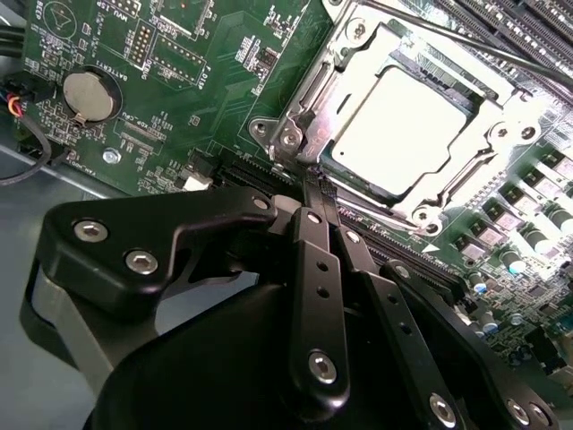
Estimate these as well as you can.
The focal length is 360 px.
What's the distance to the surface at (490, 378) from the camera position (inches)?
3.3 inches
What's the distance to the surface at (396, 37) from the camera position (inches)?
4.8 inches
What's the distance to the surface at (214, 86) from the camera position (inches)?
5.6 inches
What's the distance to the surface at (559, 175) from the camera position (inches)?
5.8 inches
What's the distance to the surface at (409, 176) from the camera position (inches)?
5.9 inches
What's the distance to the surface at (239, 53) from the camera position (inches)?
5.3 inches
